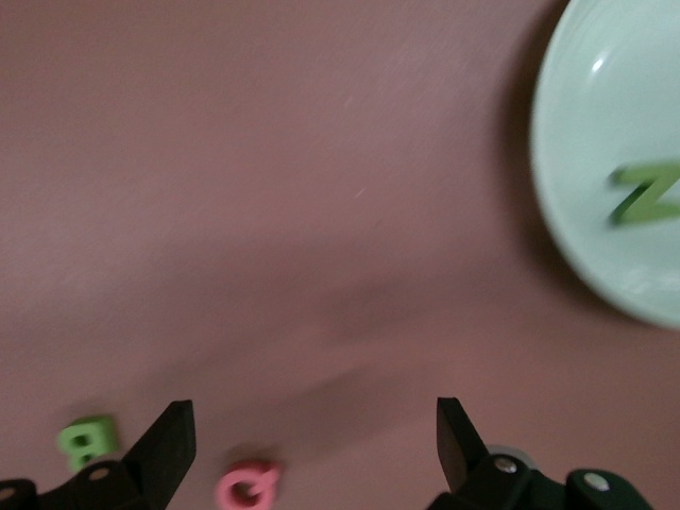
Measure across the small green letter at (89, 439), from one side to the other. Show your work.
Physical span ~ 2.3 cm
Opposite edges: (78, 419), (98, 456)
Span in pixels = sqrt((98 - 78)**2 + (456 - 419)**2) = 42 px
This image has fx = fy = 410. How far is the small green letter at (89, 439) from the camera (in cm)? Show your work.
Depth = focal length * physical span / span in pixels = 410 * 2.3 / 42 = 22.5 cm
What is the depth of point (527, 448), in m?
0.238
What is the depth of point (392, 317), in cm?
22.4
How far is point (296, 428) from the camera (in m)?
0.234
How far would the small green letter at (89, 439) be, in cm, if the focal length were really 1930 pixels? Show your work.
Depth = focal length * physical span / span in pixels = 1930 * 2.3 / 42 = 105.7 cm
